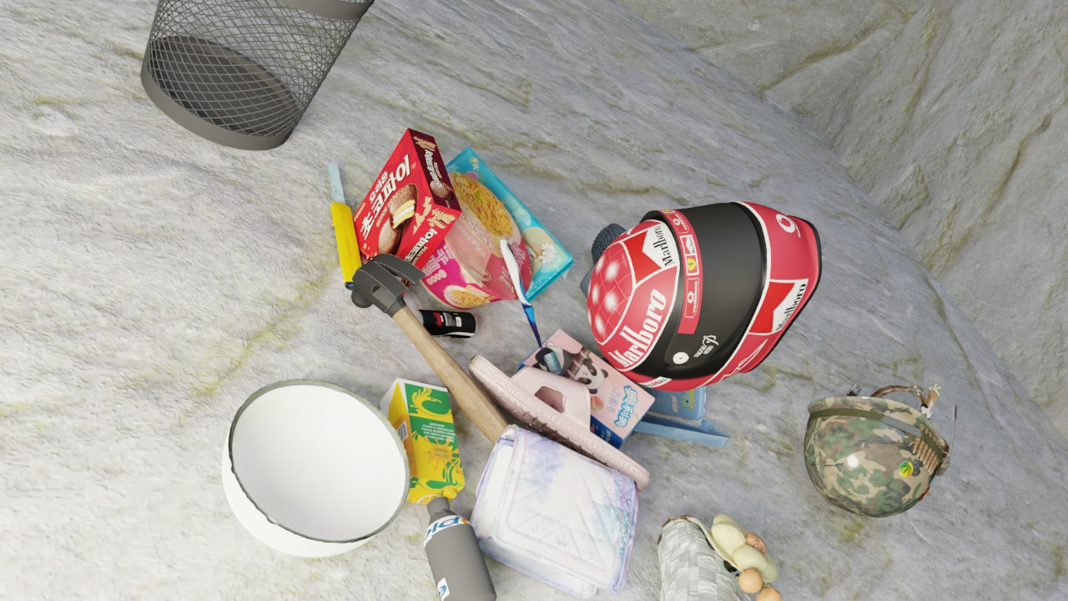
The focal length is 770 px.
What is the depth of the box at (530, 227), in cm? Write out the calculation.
Endpoints: (450, 160), (553, 281)
Real size ≈ 23.2 cm
Size in pixels = √((553 − 450)² + (281 − 160)²) = 159 px
Depth = focal length × real size / size in pixels = 770 × 23.2 / 159 = 112.4 cm
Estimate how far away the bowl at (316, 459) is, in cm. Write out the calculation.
Endpoints: (222, 468), (409, 468)
Real size ≈ 15.4 cm
Size in pixels = 409 − 222 = 187 px
Depth = focal length × real size / size in pixels = 770 × 15.4 / 187 = 63.4 cm
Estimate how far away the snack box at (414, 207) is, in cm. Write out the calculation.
Endpoints: (434, 139), (361, 257)
Real size ≈ 16.2 cm
Size in pixels = √((434 − 361)² + (257 − 139)²) = 139 px
Depth = focal length × real size / size in pixels = 770 × 16.2 / 139 = 89.7 cm
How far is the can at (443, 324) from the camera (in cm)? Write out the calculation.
Endpoints: (421, 321), (476, 324)
Real size ≈ 6.5 cm
Size in pixels = √((476 − 421)² + (324 − 321)²) = 55 px
Depth = focal length × real size / size in pixels = 770 × 6.5 / 55 = 91.0 cm
